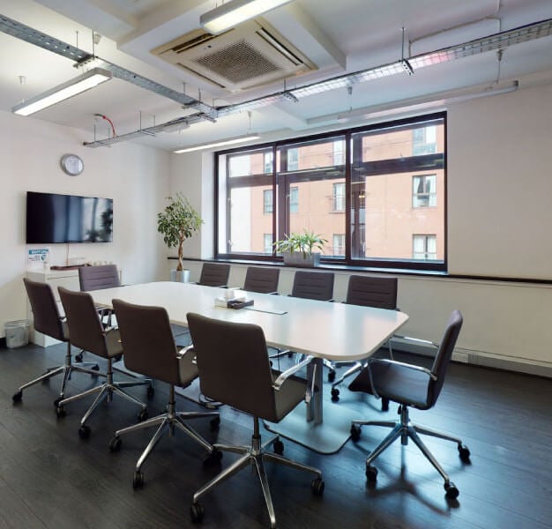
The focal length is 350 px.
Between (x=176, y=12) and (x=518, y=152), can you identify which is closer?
(x=176, y=12)

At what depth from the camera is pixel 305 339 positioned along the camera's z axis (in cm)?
209

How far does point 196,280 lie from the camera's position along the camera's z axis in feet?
20.6

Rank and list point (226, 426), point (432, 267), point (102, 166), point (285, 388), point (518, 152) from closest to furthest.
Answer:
point (285, 388) → point (226, 426) → point (518, 152) → point (432, 267) → point (102, 166)

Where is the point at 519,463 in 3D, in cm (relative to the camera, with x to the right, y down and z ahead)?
(152, 124, 220)

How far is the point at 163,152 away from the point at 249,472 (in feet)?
18.6

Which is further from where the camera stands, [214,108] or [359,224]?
[359,224]

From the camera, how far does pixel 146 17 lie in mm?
2424

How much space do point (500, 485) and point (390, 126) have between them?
157 inches

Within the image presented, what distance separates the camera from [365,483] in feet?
6.66

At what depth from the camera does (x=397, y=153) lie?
456 cm

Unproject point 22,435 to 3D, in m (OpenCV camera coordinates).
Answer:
(-1.78, 1.20, 2.47)

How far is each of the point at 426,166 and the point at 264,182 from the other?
2.52 m

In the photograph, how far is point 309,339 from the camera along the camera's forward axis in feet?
6.85

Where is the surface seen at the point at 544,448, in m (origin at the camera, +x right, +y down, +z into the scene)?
(1.79, 1.23, 2.35)

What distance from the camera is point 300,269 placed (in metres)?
4.98

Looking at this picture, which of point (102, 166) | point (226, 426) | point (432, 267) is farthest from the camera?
point (102, 166)

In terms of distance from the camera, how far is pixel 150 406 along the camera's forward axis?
2930 millimetres

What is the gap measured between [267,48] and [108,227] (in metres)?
3.97

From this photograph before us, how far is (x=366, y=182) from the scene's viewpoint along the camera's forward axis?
480 centimetres

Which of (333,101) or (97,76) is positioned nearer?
(97,76)

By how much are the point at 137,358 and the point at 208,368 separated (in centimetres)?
65

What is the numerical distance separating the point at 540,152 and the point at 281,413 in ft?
11.9
